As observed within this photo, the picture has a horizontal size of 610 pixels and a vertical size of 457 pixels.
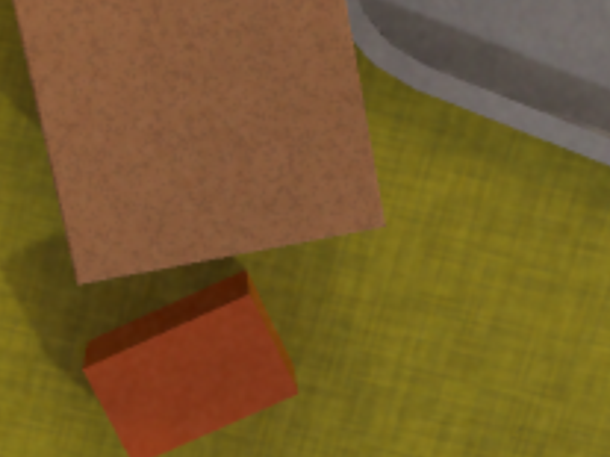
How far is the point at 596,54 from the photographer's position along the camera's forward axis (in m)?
0.49

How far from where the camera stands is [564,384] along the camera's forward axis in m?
0.52

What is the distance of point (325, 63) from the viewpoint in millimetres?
385

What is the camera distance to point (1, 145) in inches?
19.05

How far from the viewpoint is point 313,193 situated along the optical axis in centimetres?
39.5

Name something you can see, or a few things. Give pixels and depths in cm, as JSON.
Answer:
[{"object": "box", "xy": [184, 13], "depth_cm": 37.9}, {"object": "block", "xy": [190, 367], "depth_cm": 48.5}]

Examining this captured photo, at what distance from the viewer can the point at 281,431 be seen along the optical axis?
521mm

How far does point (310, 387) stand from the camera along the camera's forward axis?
51.7cm
